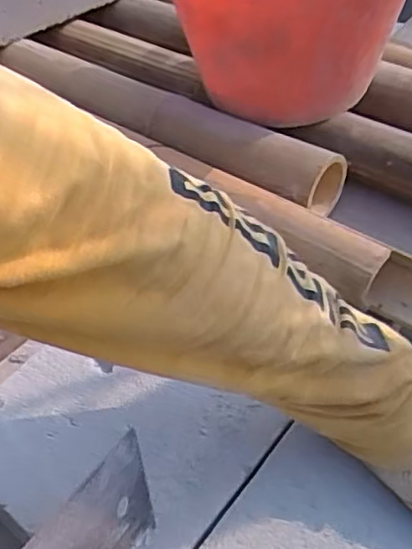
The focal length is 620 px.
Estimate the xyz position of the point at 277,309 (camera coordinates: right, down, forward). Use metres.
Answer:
(0.034, 0.017, 0.304)

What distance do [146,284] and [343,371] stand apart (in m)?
0.123

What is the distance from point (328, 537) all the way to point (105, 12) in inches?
30.14

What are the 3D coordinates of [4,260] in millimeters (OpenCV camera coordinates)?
(-79, -5, 235)

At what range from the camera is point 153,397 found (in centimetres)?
43.5

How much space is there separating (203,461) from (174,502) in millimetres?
33

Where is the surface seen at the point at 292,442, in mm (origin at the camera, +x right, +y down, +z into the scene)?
(56, 110, 414)

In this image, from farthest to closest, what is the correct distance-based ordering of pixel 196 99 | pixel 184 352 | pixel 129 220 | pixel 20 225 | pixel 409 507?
pixel 196 99 > pixel 409 507 > pixel 184 352 > pixel 129 220 > pixel 20 225

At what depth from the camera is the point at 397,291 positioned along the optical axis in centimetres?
56.0

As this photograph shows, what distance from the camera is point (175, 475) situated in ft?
1.309

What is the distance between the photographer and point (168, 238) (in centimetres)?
26.2

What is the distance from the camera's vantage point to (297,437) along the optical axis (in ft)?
1.363

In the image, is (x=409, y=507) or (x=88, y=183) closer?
(x=88, y=183)

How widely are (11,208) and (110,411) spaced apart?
242 millimetres

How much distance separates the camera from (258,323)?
0.988ft

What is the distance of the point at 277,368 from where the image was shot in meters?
0.318

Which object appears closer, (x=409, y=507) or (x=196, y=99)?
(x=409, y=507)

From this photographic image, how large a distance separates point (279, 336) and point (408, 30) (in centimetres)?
76.5

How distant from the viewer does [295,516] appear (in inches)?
15.15

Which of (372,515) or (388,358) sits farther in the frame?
(372,515)

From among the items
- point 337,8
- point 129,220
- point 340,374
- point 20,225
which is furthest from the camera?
point 337,8

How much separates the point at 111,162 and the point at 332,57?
0.421m

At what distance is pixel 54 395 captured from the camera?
1.423 ft
